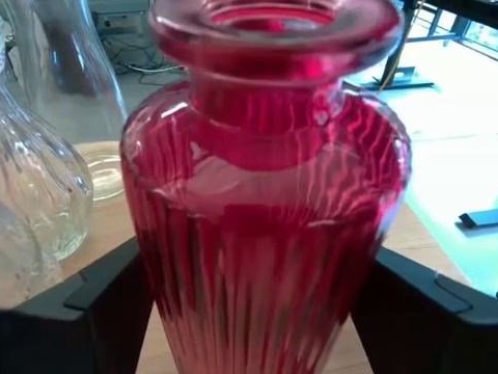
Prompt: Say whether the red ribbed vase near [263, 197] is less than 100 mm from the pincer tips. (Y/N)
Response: Y

